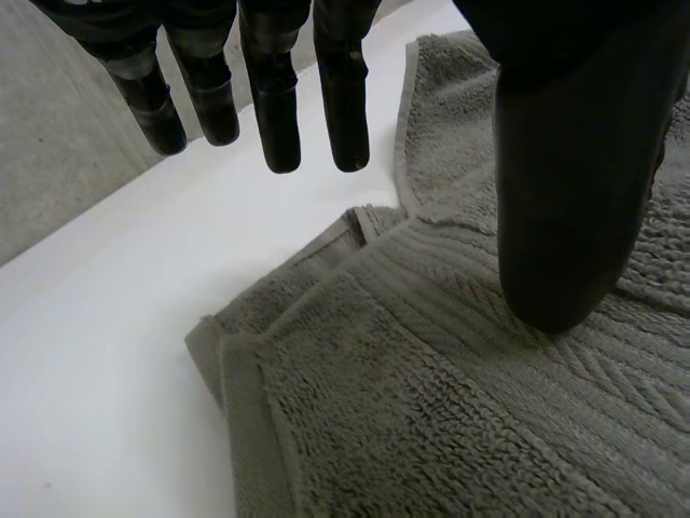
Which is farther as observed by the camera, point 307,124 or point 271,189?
point 307,124

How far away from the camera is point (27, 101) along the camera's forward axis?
0.456m

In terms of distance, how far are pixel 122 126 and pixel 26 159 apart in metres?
0.112

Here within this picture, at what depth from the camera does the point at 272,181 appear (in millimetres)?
365

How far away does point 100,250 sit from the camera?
0.387m

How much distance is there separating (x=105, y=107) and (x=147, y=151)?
0.226 feet

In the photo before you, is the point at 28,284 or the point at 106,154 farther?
the point at 106,154

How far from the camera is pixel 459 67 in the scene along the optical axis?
0.783 ft

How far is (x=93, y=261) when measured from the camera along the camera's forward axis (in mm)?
372

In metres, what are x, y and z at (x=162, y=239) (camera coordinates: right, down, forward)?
(-0.154, -0.020, 0.354)

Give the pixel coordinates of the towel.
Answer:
[431,410]

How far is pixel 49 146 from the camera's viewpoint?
0.477m

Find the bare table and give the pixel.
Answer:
(98,357)

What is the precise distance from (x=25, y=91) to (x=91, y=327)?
336 mm

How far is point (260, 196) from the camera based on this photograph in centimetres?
34.9

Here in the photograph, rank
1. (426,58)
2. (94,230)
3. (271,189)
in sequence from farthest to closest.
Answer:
(94,230), (271,189), (426,58)

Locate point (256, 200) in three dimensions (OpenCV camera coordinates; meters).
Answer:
(-0.074, -0.051, 0.348)

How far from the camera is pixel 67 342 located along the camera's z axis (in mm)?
278

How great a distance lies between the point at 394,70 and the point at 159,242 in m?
0.336
